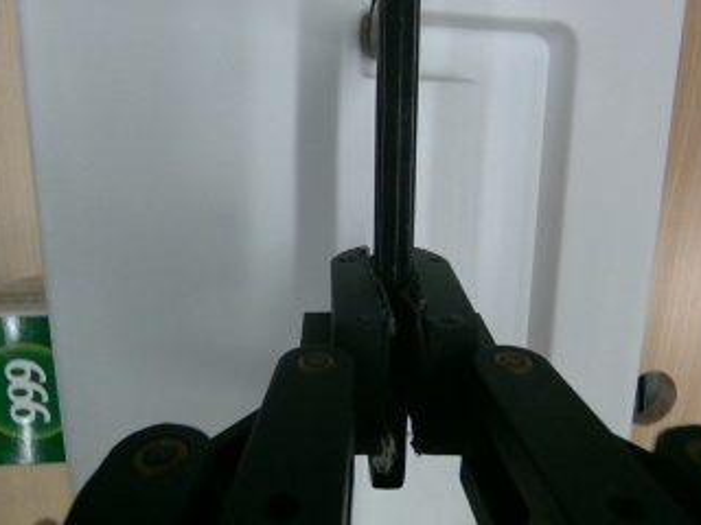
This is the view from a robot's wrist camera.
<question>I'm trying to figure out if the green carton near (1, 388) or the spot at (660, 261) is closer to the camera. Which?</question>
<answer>The closer one is the green carton near (1, 388).</answer>
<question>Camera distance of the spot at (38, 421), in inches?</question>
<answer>It's roughly 9.9 inches from the lens.</answer>
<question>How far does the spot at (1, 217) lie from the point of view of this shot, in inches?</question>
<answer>That's 11.6 inches.</answer>
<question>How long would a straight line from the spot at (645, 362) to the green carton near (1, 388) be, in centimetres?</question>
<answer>Looks like 44.1 centimetres.</answer>
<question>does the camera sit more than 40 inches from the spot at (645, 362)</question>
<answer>no</answer>
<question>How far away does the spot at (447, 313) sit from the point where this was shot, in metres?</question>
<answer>Estimated at 0.081 metres.</answer>
